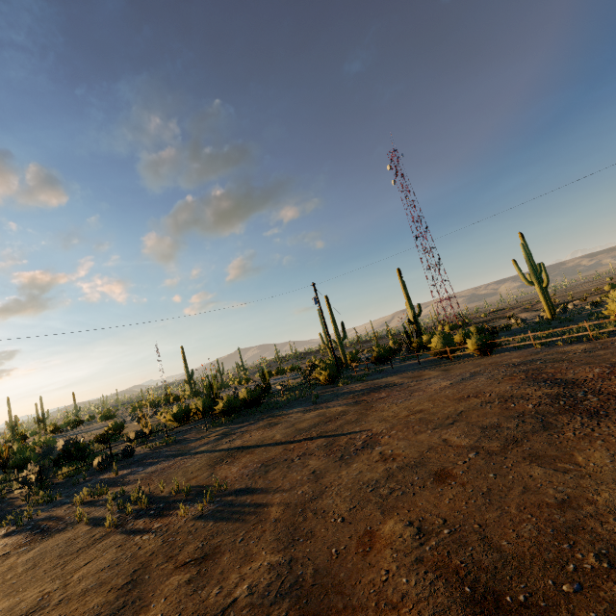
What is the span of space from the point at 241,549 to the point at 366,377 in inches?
747

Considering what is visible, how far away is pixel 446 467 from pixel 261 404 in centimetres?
1738

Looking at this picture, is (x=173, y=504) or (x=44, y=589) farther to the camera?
(x=173, y=504)

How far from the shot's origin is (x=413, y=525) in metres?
4.34

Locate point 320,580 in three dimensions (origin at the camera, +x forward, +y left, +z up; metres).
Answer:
(3.86, -0.15, -3.42)

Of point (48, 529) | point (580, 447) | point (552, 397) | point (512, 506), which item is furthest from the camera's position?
point (48, 529)

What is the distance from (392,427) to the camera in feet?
29.1

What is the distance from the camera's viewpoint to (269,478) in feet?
25.4

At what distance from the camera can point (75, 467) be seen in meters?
15.1

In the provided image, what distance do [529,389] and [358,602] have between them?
26.2 feet

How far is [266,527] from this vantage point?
5453mm

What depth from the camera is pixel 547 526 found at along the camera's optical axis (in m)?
3.62

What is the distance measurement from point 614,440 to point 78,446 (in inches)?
893

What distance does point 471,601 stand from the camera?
2.98 metres

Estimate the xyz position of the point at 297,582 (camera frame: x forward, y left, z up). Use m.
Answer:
(3.92, 0.13, -3.50)

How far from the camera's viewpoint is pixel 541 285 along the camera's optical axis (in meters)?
30.7

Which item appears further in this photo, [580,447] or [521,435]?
[521,435]

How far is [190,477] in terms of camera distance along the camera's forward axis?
973 centimetres

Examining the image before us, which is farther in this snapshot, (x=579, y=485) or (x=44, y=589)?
(x=44, y=589)

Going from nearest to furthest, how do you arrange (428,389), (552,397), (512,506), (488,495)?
(512,506) → (488,495) → (552,397) → (428,389)

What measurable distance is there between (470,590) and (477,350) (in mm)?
18317

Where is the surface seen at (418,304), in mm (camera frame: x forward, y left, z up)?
(33906, -12132, 371)

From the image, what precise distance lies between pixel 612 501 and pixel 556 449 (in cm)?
168
